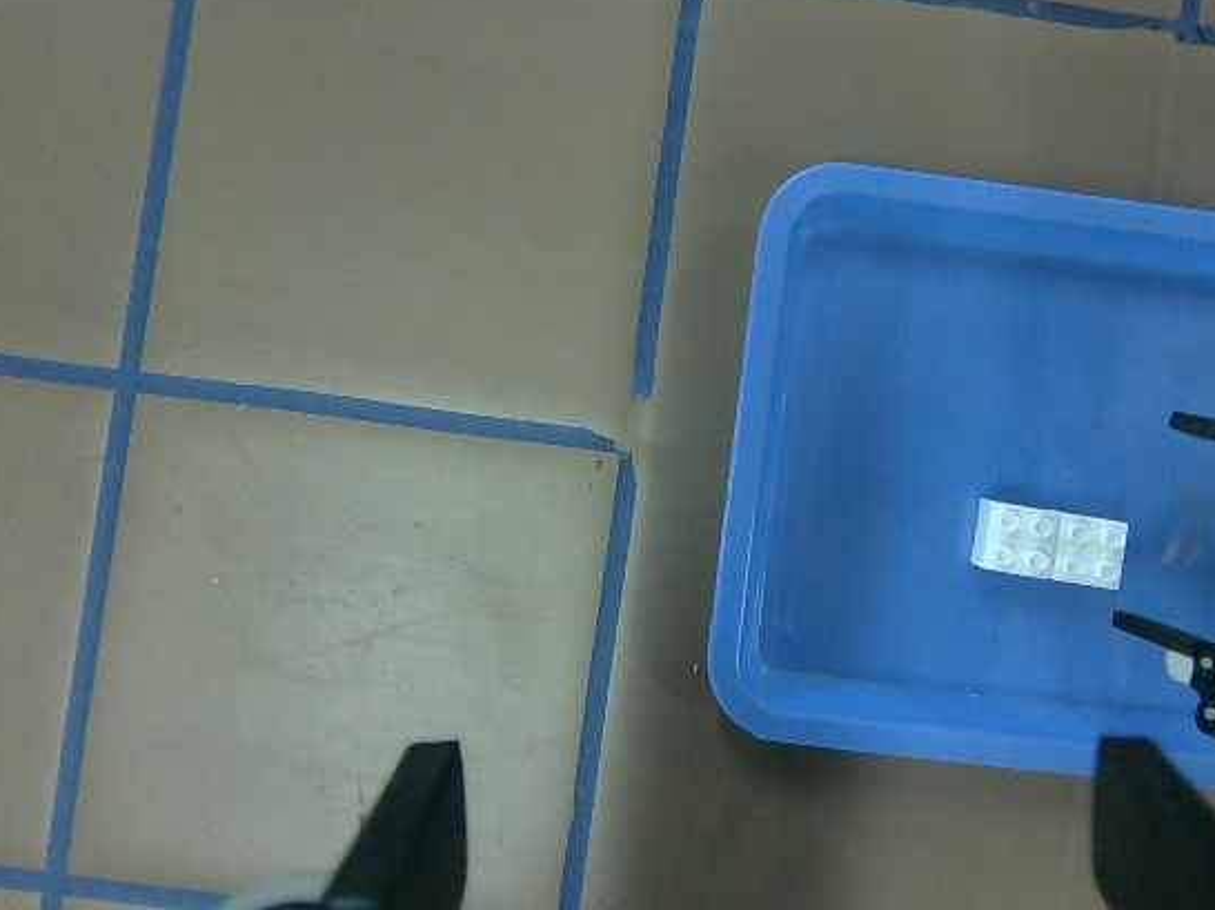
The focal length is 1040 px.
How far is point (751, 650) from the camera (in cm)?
46.3
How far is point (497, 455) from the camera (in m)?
0.477
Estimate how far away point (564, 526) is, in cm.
47.7
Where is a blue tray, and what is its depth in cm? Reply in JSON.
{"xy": [962, 341], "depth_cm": 49.3}
